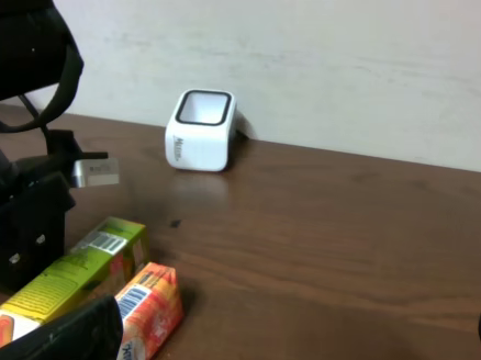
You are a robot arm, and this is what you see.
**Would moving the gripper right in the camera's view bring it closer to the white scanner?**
No

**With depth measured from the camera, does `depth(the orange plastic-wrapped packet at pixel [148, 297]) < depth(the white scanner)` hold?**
Yes

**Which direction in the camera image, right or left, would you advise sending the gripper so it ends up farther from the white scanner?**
Right

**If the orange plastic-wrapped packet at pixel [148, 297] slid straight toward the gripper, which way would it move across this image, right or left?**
Right

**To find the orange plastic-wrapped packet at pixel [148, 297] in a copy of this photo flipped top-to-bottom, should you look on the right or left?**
Left

